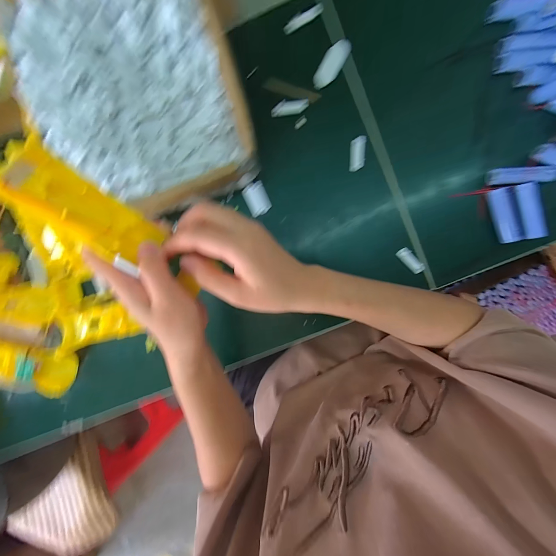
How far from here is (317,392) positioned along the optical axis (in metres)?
0.33

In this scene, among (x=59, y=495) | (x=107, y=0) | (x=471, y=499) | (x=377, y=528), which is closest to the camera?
(x=471, y=499)

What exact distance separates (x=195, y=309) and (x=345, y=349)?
24.3cm

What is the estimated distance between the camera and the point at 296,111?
0.33m

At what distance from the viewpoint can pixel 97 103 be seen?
0.27 m

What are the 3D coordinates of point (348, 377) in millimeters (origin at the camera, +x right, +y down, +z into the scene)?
(87, 124, 324)

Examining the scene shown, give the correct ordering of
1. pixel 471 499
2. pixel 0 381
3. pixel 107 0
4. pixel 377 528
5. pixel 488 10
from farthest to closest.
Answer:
pixel 0 381, pixel 488 10, pixel 107 0, pixel 377 528, pixel 471 499

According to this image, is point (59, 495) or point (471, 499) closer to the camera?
point (471, 499)

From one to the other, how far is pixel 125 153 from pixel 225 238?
17.9cm

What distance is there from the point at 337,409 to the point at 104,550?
5.821 ft

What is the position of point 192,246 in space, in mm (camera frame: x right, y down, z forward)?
(-66, -24, 200)

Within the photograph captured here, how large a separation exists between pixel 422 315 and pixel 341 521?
0.601ft

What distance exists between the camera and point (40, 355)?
34.7 cm

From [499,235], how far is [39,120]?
52.2 cm

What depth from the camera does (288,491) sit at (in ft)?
0.75

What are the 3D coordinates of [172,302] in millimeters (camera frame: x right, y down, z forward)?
(-84, 20, 209)

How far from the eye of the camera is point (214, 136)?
30.0cm

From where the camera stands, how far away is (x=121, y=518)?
50.39 inches

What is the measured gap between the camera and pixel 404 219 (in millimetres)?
329

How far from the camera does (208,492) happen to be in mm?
307

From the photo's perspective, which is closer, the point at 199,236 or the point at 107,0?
the point at 199,236

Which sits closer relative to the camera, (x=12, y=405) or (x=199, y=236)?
(x=199, y=236)

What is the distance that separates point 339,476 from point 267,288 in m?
0.17
